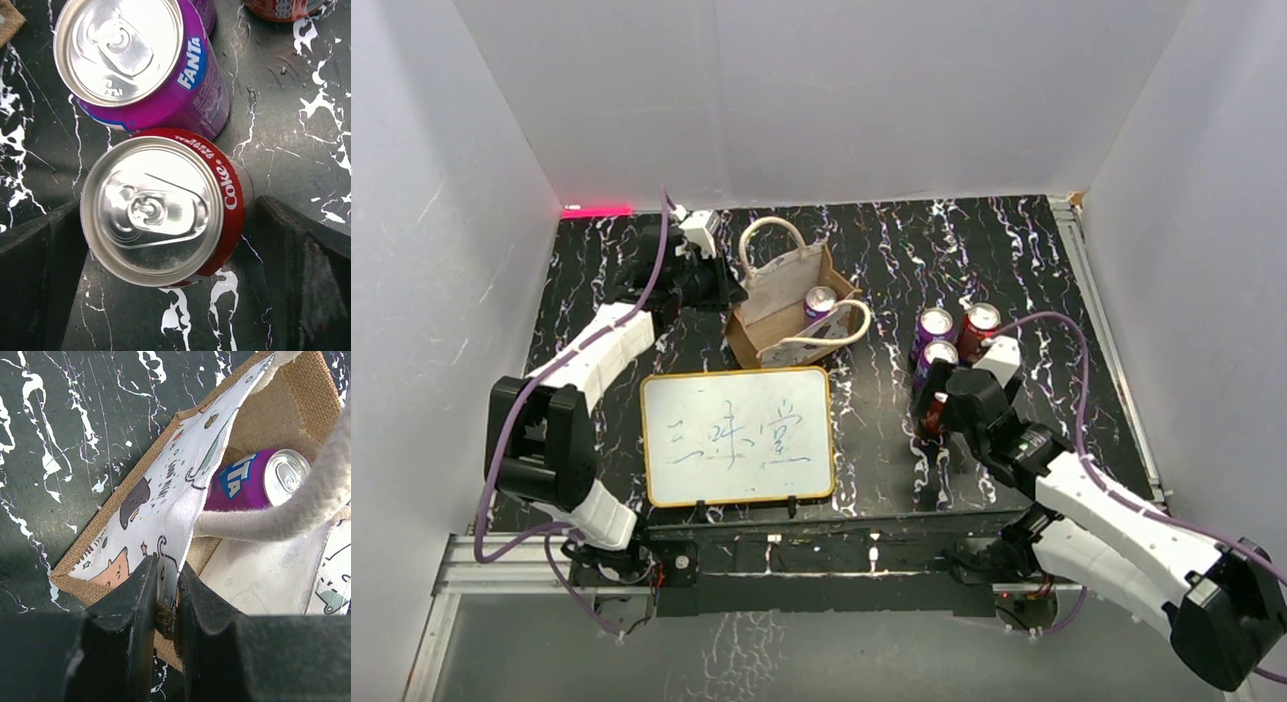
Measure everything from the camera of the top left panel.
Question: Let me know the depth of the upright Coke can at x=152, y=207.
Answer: 0.106 meters

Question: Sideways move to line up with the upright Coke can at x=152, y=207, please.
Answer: 0.006 meters left

